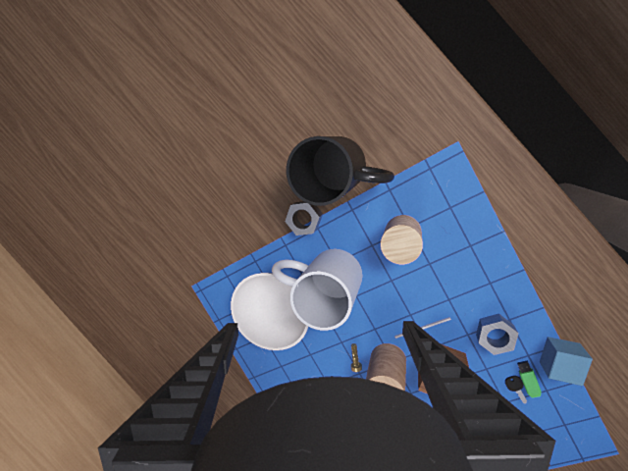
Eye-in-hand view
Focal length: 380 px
Question: Need depth of the bowl located at <266, 312> from the camera. In mm, please.
Answer: 523 millimeters

Question: Work out how far the point at <376, 135> is from the camera's viewpoint. In mm, please.
Answer: 435 millimeters

Question: What distance is the mug located at <330, 169> from the camera at, in mm?
Answer: 451 millimeters

Question: How far away does the point at <207, 158> sit from the point where this was shot, in mm?
Answer: 496 millimeters

Question: how far the mug located at <330, 169> from the nut located at <297, 224>
In mm, please.
Answer: 79 millimeters

